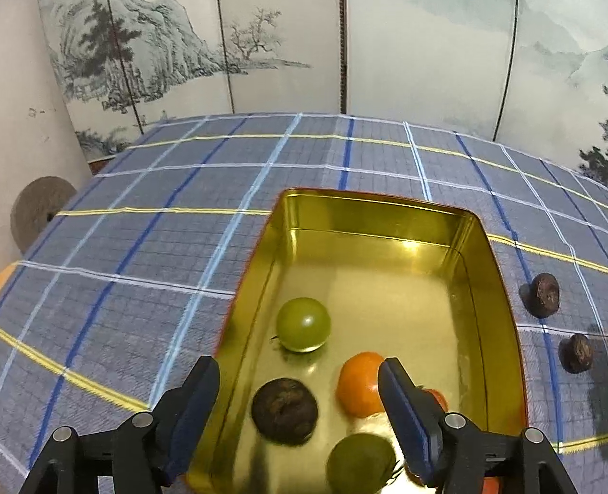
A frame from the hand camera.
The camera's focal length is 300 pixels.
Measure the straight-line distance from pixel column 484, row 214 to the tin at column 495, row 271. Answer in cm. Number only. 16.0
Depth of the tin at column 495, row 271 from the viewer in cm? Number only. 18.2
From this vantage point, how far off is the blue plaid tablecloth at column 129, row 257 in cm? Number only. 27.2
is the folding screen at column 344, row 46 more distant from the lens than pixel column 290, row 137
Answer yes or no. yes
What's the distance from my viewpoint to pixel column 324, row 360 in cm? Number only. 18.8
